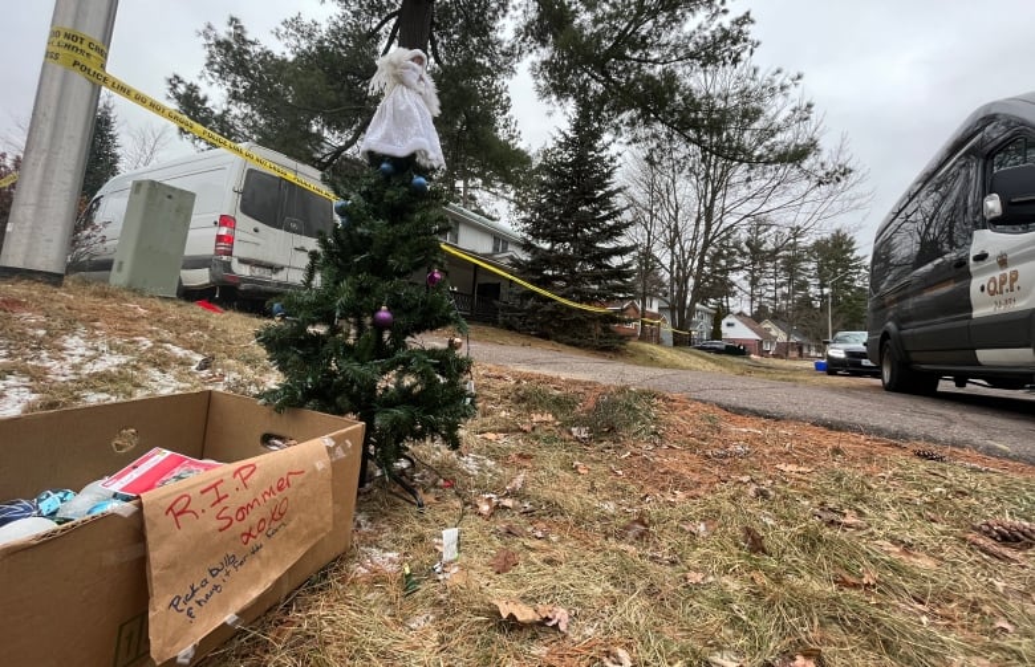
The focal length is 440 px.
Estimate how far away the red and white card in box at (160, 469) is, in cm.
133.9
